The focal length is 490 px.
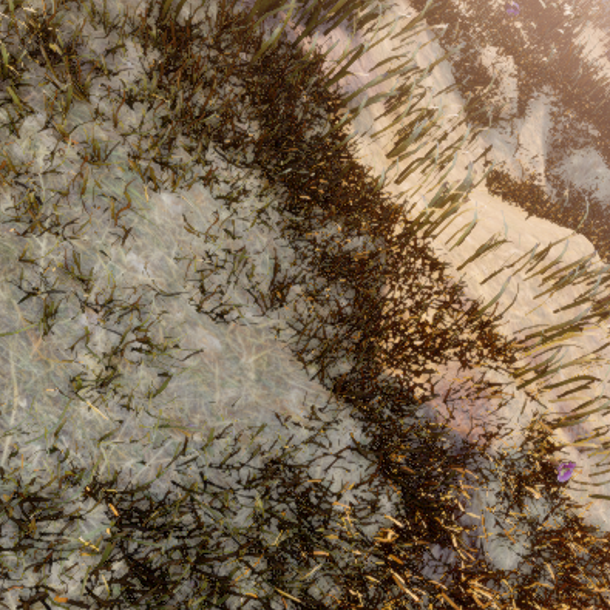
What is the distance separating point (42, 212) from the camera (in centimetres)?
445

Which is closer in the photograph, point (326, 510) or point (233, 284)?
point (326, 510)

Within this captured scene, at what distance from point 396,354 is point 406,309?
2.57 ft

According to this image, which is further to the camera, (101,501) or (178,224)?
(178,224)

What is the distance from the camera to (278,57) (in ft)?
26.0

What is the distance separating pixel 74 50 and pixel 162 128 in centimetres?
119

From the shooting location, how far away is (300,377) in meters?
5.80

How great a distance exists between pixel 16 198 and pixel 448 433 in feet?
17.6

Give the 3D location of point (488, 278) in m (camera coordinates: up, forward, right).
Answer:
(0.41, 8.96, 3.24)

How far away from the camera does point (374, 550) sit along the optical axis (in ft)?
17.1

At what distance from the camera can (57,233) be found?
4455 mm

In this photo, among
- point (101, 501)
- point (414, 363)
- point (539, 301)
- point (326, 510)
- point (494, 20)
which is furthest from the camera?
point (494, 20)

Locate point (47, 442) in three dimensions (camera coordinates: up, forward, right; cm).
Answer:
(-103, 354, -193)

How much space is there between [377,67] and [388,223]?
483cm

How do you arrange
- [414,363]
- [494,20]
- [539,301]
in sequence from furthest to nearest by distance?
[494,20] > [539,301] > [414,363]

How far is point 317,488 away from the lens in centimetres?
505

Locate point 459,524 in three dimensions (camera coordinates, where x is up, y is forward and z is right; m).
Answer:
(-2.82, 6.06, 1.98)

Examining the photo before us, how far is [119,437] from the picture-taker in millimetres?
4078

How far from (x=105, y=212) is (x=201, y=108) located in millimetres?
2088

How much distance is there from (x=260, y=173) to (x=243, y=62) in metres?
1.85

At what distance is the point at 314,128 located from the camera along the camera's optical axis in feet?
25.7

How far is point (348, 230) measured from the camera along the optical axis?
7677mm

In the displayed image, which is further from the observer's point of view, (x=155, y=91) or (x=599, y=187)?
(x=599, y=187)
